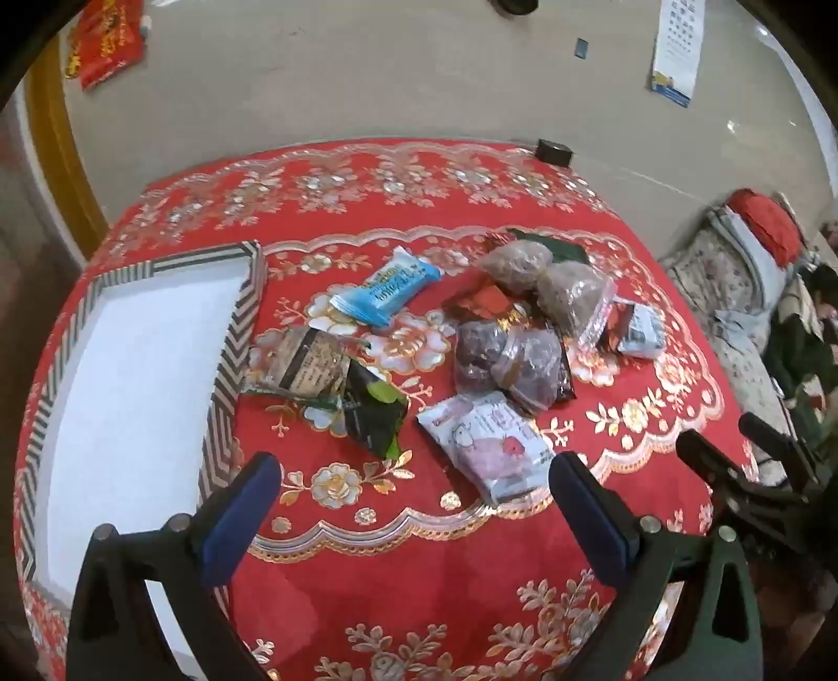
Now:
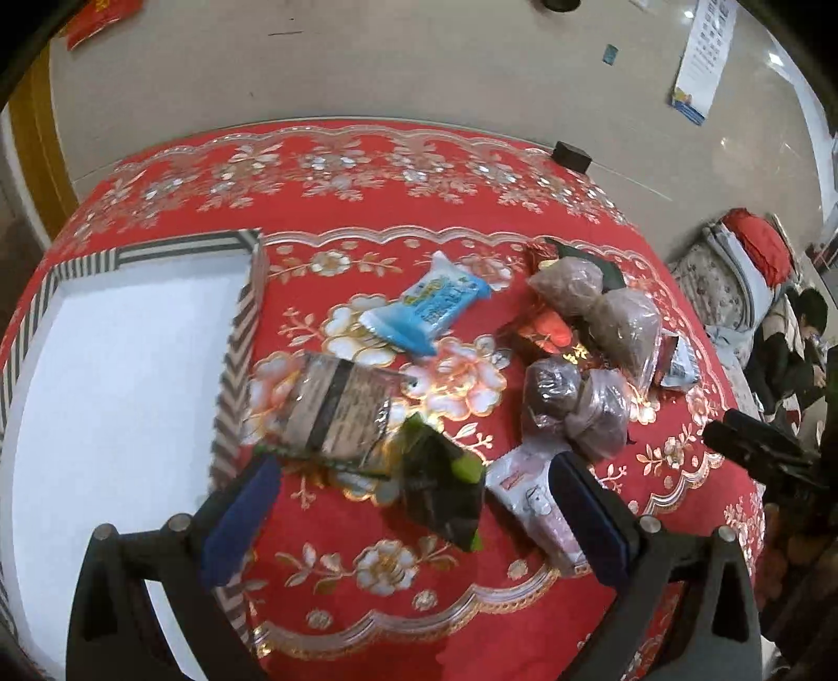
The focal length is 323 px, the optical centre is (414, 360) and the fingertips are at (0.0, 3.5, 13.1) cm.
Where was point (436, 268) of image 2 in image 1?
[394, 259]
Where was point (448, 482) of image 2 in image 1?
[367, 401]
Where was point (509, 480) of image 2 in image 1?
[440, 419]
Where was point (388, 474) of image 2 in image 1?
[335, 405]
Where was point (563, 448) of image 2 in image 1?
[494, 395]
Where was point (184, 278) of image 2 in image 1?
[202, 281]
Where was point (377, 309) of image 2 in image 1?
[343, 293]
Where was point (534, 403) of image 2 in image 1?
[461, 356]
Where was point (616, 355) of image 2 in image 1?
[559, 321]
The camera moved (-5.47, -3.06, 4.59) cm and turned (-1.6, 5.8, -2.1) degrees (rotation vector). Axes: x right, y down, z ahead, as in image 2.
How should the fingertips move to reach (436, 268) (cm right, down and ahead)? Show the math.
In image 1: (394, 259)
Lens distortion: small
With the camera's turn undone = (394, 259) rotated by (1.6, -5.8, 2.1) degrees = (365, 247)
Disparity in x = 365 - 436 = -71 px
Pixels from centre = 365 - 414 = -49 px
Depth = (focal length * move right - pixels from centre * move ahead) / disparity = (323 * (-5.47) - (-49) * 4.59) / (-71) = (-1766.81 - (-224.91)) / (-71) = -1541.9 / (-71) = 21.7 cm
Right of the camera ≈ 1.5 cm
Down from the camera ≈ -6.4 cm
Offset = (right, down, depth) - fingertips = (1.5, -6.4, 21.7) - (0.0, 3.5, 13.1) = (1.5, -9.9, 8.6) cm
Between the fingers? no
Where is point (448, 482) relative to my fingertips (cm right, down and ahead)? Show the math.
In image 1: (367, 401)
Lens distortion: small
With the camera's turn undone = (367, 401) rotated by (1.6, -5.8, 2.1) degrees = (332, 390)
Disparity in x = 332 - 448 = -116 px
Pixels from centre = 332 - 414 = -82 px
Depth = (focal length * move right - pixels from centre * move ahead) / disparity = (323 * (-5.47) - (-82) * 4.59) / (-116) = (-1766.81 - (-376.38)) / (-116) = -1390.43 / (-116) = 12.0 cm
Right of the camera ≈ 1.3 cm
Down from the camera ≈ 4.8 cm
Offset = (right, down, depth) - fingertips = (1.3, 4.8, 12.0) - (0.0, 3.5, 13.1) = (1.3, 1.3, -1.1) cm
Between the fingers? yes
